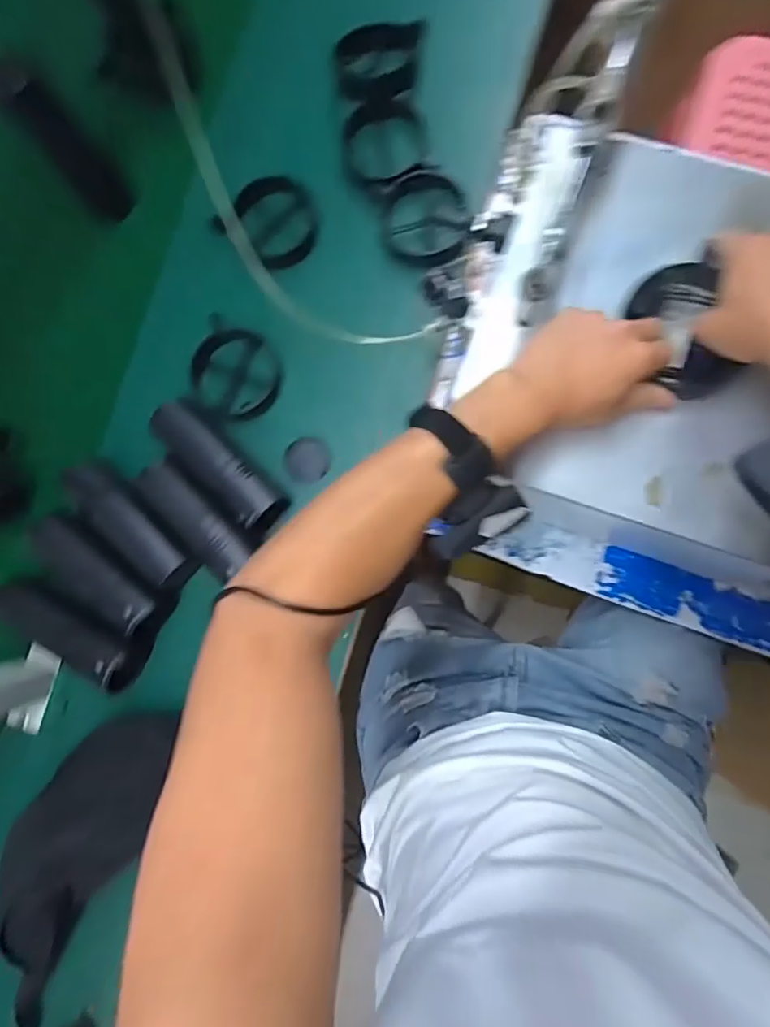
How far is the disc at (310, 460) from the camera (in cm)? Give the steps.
Endpoints: (307, 436), (307, 484)
True size: about 5.5 cm
Size in pixels = 484 - 436 = 48 px
Focal length: about 520 px
Depth = focal length * true size / size in pixels = 520 * 5.5 / 48 = 59.6 cm
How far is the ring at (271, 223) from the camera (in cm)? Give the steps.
Endpoints: (257, 178), (302, 262)
True size: about 10.9 cm
Size in pixels = sqrt((302 - 257)^2 + (262 - 178)^2) = 95 px
Depth = focal length * true size / size in pixels = 520 * 10.9 / 95 = 59.7 cm
